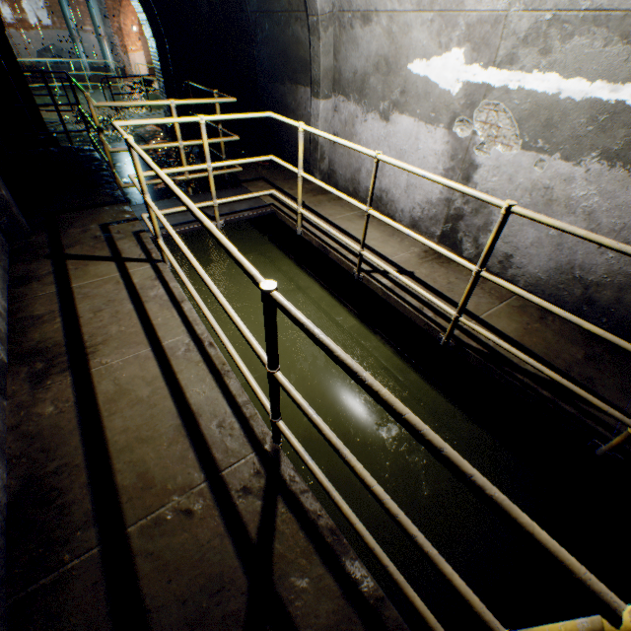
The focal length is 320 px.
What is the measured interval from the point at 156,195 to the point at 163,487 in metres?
7.26

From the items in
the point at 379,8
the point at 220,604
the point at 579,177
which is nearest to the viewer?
the point at 220,604

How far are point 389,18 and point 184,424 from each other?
4.72 meters

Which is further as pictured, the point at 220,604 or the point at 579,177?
the point at 579,177

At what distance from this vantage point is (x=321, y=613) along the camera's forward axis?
57.4 inches

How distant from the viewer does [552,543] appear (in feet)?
2.13

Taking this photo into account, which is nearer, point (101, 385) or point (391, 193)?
point (101, 385)

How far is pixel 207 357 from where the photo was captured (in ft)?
8.38

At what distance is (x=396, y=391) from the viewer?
3600 mm

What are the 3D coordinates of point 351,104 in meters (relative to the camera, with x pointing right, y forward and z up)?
(0.53, 4.62, 3.10)

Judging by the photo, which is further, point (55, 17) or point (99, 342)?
point (55, 17)

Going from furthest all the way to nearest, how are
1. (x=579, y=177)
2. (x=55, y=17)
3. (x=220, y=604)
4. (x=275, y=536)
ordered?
(x=55, y=17) → (x=579, y=177) → (x=275, y=536) → (x=220, y=604)

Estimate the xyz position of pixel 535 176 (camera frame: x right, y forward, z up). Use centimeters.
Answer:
(214, 307, 135)

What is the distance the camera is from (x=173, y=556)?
159 centimetres

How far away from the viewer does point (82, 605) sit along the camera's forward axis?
144cm

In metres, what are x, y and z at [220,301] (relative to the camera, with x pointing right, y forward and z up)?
(-0.59, 1.96, 0.09)

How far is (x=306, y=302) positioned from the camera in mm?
4719

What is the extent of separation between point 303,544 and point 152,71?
28092 mm

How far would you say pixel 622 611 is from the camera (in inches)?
22.7

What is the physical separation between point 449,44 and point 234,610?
482 cm

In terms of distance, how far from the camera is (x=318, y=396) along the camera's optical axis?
3.49 m

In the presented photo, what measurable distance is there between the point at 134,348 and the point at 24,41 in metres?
23.2

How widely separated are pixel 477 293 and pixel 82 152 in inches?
301
